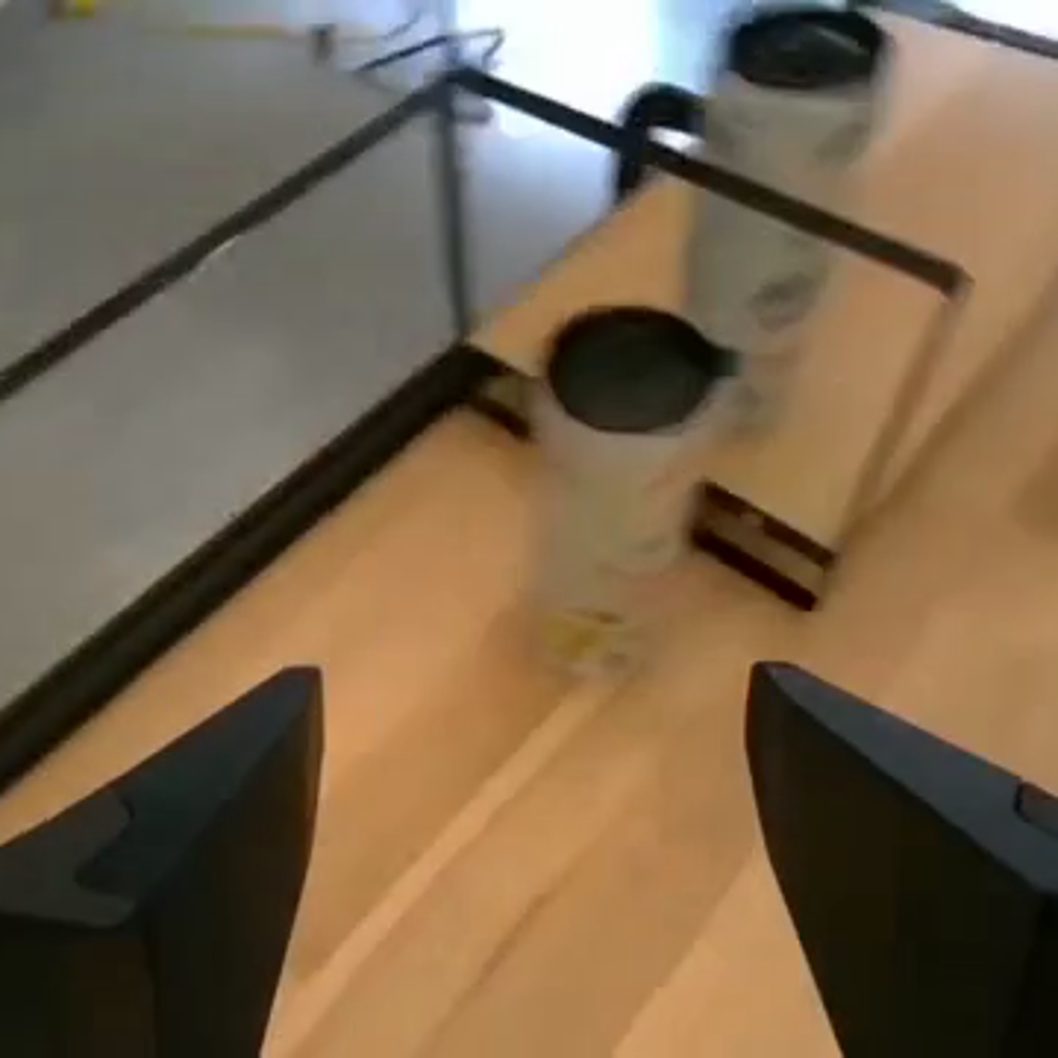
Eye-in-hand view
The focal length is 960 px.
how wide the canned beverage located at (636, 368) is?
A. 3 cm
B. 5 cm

B. 5 cm

